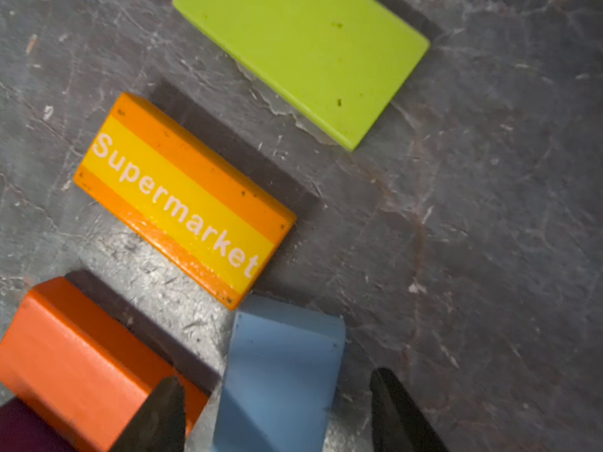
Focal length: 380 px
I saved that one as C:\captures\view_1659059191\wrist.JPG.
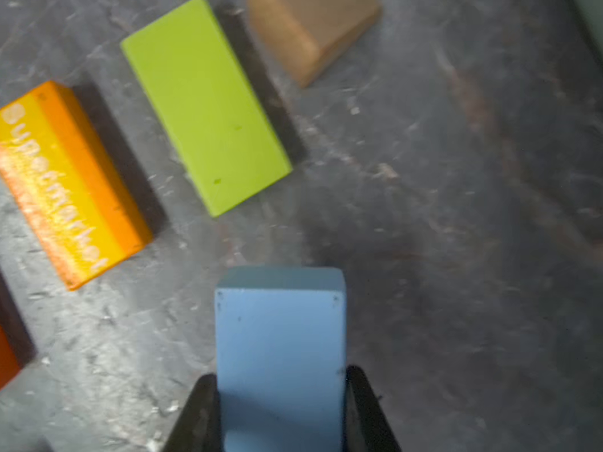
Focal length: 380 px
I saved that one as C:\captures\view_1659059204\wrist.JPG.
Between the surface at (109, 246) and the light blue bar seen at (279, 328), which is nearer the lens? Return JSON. {"estimate": "light blue bar seen at (279, 328)"}
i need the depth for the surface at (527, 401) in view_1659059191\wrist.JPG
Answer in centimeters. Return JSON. {"estimate_cm": 11.0}
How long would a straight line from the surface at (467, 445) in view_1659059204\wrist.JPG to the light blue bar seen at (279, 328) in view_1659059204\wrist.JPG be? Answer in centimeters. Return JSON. {"estimate_cm": 11.5}
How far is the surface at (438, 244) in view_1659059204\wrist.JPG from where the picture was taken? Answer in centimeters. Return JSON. {"estimate_cm": 14.7}
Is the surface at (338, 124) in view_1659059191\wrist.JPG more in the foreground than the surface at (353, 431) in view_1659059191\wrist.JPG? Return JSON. {"estimate": true}
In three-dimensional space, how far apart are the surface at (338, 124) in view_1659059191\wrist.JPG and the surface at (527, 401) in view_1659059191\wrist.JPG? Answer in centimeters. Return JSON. {"estimate_cm": 8.5}
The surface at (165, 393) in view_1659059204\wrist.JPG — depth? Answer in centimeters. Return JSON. {"estimate_cm": 13.9}
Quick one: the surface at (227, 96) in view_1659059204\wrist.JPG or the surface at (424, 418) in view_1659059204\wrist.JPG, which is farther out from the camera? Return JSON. {"estimate": "surface at (424, 418) in view_1659059204\\wrist.JPG"}
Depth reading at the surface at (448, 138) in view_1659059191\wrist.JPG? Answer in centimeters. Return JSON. {"estimate_cm": 10.3}
